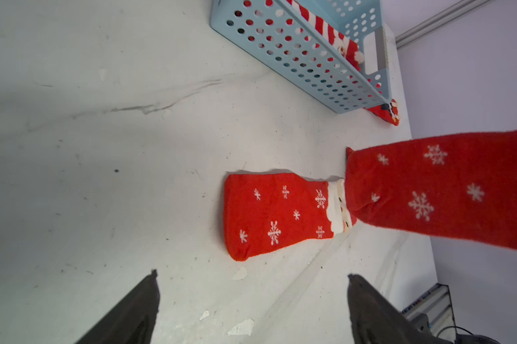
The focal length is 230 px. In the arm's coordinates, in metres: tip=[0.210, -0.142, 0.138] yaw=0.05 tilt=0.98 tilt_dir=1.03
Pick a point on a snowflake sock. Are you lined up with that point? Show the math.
Snowflake sock: at (280, 210)
Spot straight below the gripper: (163, 262)
Offset right in the image: about 0.128 m
Offset up in the image: about 0.046 m
Image right, in the arm's axes = (cos(yaw), sin(yaw)) = (cos(0.05), sin(0.05)) = (0.999, 0.050)
Image up, in the arm's axes = (-sin(yaw), cos(yaw)) = (-0.050, 0.999)
Move = offset right * image right + offset up * image up = 0.128 * (0.999, 0.050) + 0.046 * (-0.050, 0.999) = (0.126, 0.052) m
Goal = tip + move = (0.210, -0.142) + (0.126, 0.052) = (0.336, -0.090) m
Length of the move = sqrt(0.126^2 + 0.052^2) = 0.136 m
Lined up (within 0.02 m)? 0.136 >= 0.02, so no
